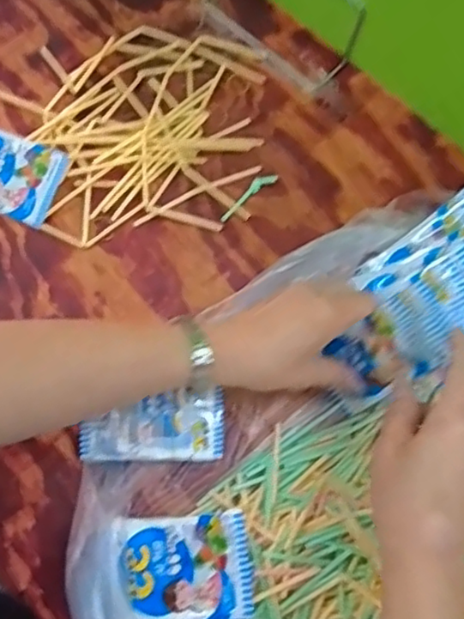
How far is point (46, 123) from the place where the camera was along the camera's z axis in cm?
54.8

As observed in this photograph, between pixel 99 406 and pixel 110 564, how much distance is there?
0.411 feet

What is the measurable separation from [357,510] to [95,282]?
0.268 metres

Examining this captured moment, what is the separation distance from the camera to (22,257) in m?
0.522

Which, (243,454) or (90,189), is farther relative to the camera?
(90,189)

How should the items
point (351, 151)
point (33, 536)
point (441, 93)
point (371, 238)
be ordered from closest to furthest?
point (33, 536)
point (371, 238)
point (351, 151)
point (441, 93)

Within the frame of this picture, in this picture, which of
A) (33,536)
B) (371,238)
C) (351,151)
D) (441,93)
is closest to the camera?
(33,536)

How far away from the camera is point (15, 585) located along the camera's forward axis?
448 millimetres

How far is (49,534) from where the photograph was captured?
464 millimetres

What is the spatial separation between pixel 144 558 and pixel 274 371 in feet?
0.529

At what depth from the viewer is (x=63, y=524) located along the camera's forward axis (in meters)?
0.468

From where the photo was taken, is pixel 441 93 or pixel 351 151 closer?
pixel 351 151

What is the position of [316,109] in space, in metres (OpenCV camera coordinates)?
(0.077, -0.185, 0.583)

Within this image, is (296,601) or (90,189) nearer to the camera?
(296,601)

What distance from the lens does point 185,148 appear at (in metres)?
0.552

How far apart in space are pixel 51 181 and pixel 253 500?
30.8 cm

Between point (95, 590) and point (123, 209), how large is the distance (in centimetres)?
29.9

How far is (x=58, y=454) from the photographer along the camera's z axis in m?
0.472

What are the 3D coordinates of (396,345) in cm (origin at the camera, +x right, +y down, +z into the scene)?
(11.3, 2.5, 44.2)

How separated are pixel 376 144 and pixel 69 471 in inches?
15.32

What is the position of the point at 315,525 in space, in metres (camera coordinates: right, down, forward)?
(0.059, 0.153, 0.454)

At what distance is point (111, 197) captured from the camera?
53.7 cm

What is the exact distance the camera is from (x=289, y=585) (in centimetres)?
43.7
